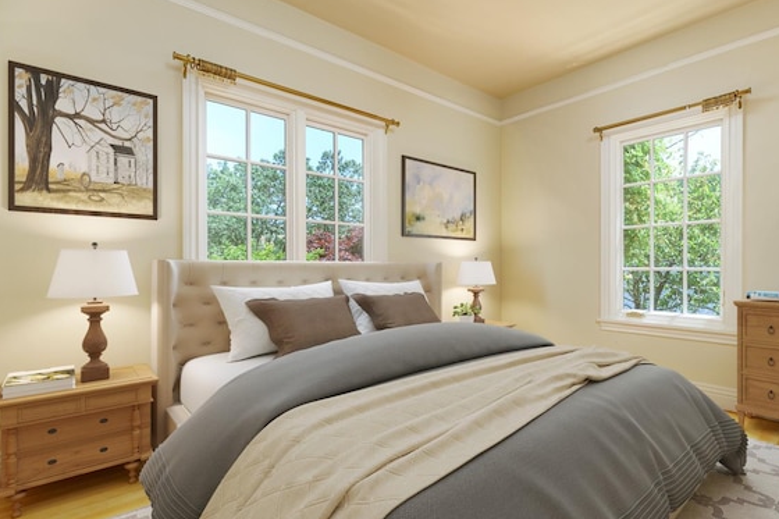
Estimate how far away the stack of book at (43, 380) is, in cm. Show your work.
Opposite edges: (1, 387), (75, 376)
Actual size ≈ 32.9 cm
Size in the image = √((75 − 1)² + (387 − 376)²) = 75 px
Focal length ≈ 430 px
Depth = focal length × actual size ÷ size in the image = 430 × 32.9 ÷ 75 = 188.6 cm
